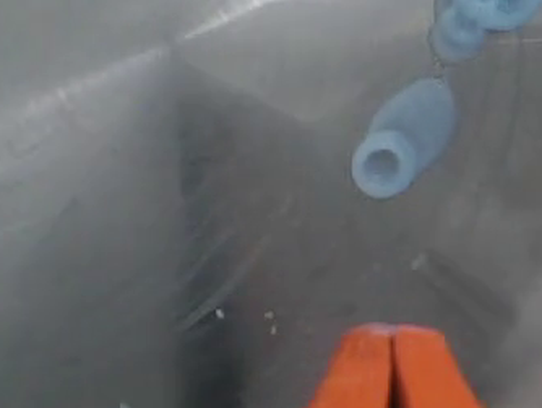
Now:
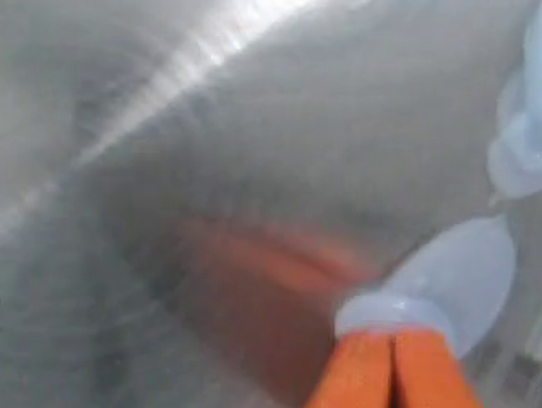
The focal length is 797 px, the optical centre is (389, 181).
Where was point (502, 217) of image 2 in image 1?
[444, 77]
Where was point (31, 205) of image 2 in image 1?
[148, 66]
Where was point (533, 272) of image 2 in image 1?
[468, 115]
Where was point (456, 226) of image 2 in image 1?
[413, 83]
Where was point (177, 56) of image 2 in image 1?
out of view
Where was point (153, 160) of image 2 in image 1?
[218, 39]
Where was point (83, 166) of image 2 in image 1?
[177, 42]
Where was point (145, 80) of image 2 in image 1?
out of view
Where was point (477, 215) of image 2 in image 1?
[427, 75]
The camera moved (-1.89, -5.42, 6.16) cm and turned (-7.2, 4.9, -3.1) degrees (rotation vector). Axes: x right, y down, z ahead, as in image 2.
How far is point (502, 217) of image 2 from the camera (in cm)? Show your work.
In image 1: (444, 77)
Lens distortion: small
With the camera's turn undone = (444, 77) rotated by (7.2, -4.9, 3.1) degrees = (385, -25)
Parallax in y = -25 - 217 = -242 px
Pixels from centre = -25 - 181 = -206 px
Depth = (focal length * move down - pixels from centre * move ahead) / parallax = (797 * (-5.42) - (-206) * 6.16) / (-242) = (-4319.74 - (-1268.96)) / (-242) = -3050.78 / (-242) = 12.6 cm
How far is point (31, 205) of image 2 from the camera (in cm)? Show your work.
In image 1: (148, 66)
Lens distortion: small
With the camera's turn undone = (148, 66) rotated by (7.2, -4.9, 3.1) degrees = (73, -60)
Parallax in y = -60 - 205 = -265 px
Pixels from centre = -60 - 181 = -241 px
Depth = (focal length * move down - pixels from centre * move ahead) / parallax = (797 * (-5.42) - (-241) * 6.16) / (-265) = (-4319.74 - (-1484.56)) / (-265) = -2835.18 / (-265) = 10.7 cm
